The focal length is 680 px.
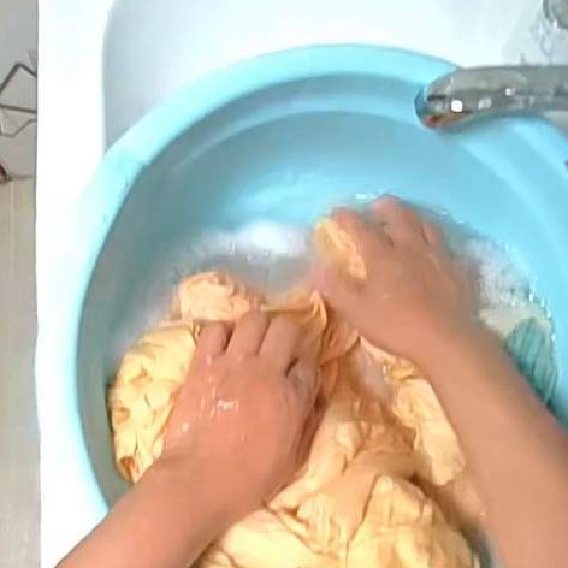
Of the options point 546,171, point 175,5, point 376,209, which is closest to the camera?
point 546,171

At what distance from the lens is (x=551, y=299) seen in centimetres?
50.7

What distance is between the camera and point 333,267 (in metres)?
0.54

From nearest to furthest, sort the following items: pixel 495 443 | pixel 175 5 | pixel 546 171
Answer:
1. pixel 495 443
2. pixel 546 171
3. pixel 175 5

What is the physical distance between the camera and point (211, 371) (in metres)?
0.41

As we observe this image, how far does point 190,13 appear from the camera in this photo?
616mm

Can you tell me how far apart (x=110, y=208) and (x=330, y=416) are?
19.8cm

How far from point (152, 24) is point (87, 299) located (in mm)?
322

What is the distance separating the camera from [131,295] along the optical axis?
18.41 inches

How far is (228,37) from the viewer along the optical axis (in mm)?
625

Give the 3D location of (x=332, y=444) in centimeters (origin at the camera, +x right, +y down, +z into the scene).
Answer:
(3.0, 10.2, 43.3)

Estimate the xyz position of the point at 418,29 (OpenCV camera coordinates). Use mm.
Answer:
(122, -233, 630)

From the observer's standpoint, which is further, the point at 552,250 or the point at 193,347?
the point at 552,250

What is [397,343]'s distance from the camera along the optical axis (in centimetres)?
46.0

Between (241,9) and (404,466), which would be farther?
(241,9)

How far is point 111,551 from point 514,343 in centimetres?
30.9

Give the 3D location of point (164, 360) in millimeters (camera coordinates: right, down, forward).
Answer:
(-76, 48, 423)

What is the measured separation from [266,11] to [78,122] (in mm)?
213

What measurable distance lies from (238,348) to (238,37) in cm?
34.0

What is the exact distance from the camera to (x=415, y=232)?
0.52 m

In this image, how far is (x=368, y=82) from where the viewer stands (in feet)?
1.46

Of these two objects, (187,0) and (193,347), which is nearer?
(193,347)

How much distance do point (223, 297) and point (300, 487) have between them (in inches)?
5.37
